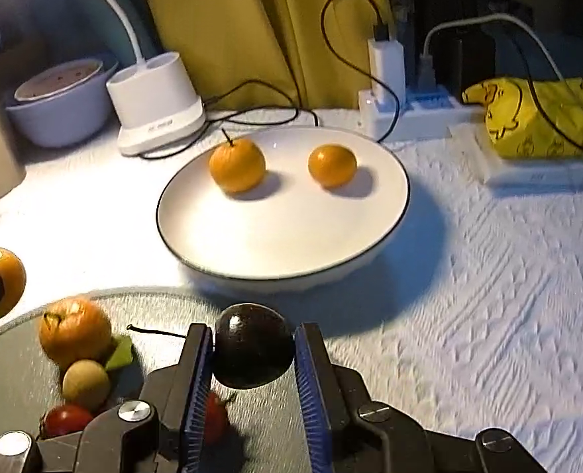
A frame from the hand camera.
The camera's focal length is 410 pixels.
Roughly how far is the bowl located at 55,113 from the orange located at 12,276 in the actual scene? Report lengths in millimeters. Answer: 310 millimeters
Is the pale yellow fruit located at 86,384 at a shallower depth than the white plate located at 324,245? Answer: yes
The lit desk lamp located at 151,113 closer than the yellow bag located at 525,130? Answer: no
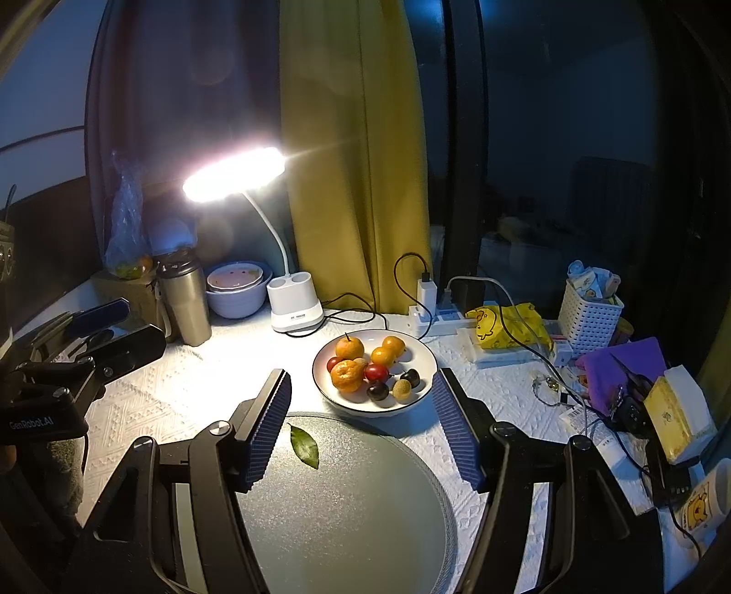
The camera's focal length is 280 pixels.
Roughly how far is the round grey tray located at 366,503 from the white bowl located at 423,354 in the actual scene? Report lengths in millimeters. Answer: 242 millimeters
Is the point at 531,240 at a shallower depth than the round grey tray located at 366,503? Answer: no
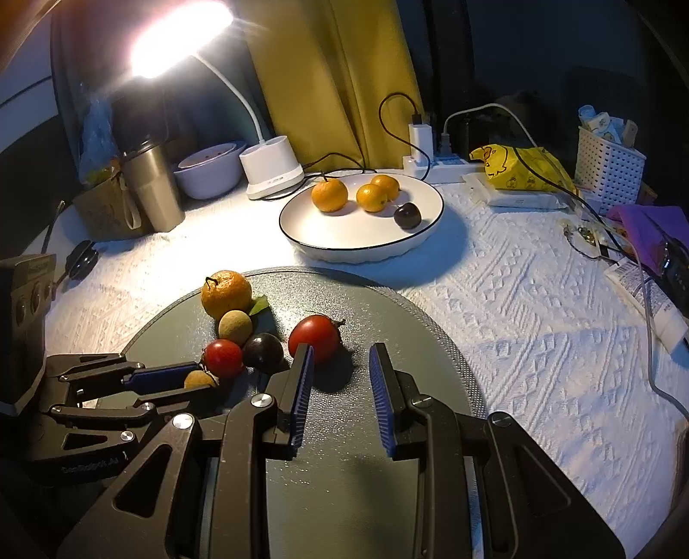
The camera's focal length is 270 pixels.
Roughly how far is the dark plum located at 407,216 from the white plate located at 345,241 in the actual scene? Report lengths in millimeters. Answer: 68 millimeters
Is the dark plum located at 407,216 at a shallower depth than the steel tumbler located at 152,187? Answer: yes
